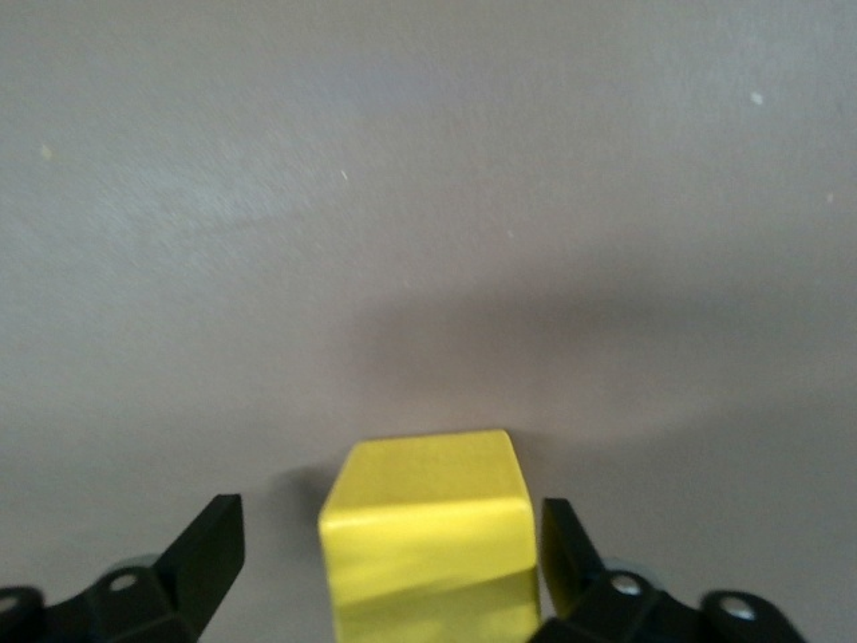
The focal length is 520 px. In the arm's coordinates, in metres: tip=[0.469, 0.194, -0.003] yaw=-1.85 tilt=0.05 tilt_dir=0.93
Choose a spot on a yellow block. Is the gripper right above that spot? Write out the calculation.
Yellow block: at (429, 529)
Spot straight below the gripper: (397, 512)
Gap right in the picture: about 0.012 m
Gap up in the picture: about 0.018 m (as if seen from straight overhead; perspective puts the point's pixel below the landing spot)
Picture right, in the arm's axes = (cos(yaw), sin(yaw)) = (cos(-1.85), sin(-1.85)) = (-0.276, -0.961)
Picture up, in the arm's axes = (-sin(yaw), cos(yaw)) = (0.961, -0.276)
Move = gap right * picture right + gap up * picture up = 0.012 * (-0.276, -0.961) + 0.018 * (0.961, -0.276) = (0.014, -0.017) m
New position = tip + move = (0.469, 0.194) + (0.014, -0.017) = (0.483, 0.177) m
Length of the move = sqrt(0.014^2 + (-0.017)^2) = 0.022 m
Lined up (within 0.02 m)? 0.022 >= 0.02, so no
